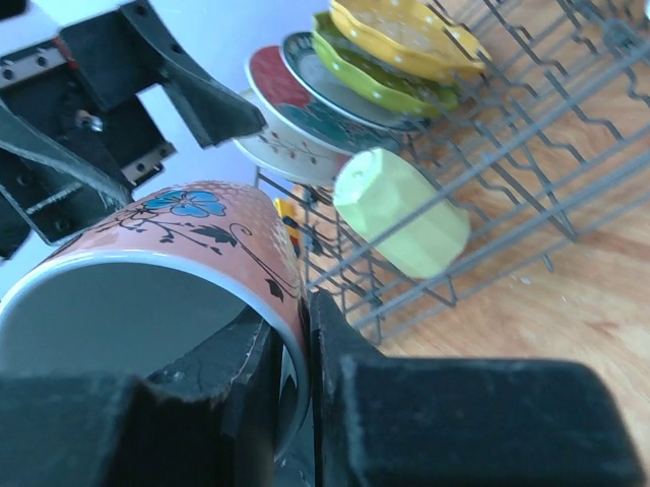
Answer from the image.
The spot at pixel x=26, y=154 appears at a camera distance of 20 centimetres.
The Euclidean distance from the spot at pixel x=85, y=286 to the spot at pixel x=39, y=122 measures 18 centimetres.
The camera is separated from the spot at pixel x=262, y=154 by 52 centimetres.
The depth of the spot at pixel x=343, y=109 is 45 centimetres.
